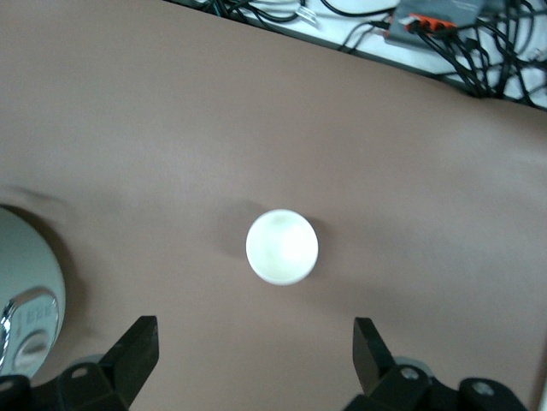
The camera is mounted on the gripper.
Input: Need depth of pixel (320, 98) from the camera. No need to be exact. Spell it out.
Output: forty-three centimetres
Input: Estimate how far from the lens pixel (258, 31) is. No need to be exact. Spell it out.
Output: forty-three centimetres
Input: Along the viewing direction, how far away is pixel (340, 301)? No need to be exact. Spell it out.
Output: forty-four centimetres
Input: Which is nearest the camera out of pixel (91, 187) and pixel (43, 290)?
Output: pixel (43, 290)
